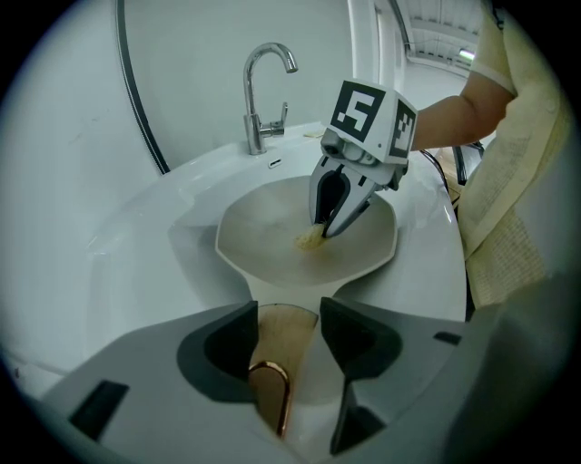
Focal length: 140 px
how much further is the surface at (291, 196) than the surface at (388, 275) from the cam
I need it in cm. Just the number.
22.1
Which is the more faraway one, the surface at (363, 202) or the surface at (206, 210)?
surface at (206, 210)
How long would a straight line from the surface at (294, 220) to the surface at (368, 186) be? I need it in cm. Just the number.
20.9
I need to know which is nearer the camera, the surface at (368, 186) or the surface at (240, 318).
surface at (240, 318)
Estimate the camera's range to the surface at (294, 220). I need it in cm. Just the number.
33.3
What's the 3D distance the surface at (240, 318) to the surface at (363, 202)? I need it in cm. Just the number.
16.3
How far do you reckon the surface at (206, 210) is from the surface at (388, 275)? I need it in cm. Just the number.
31.7
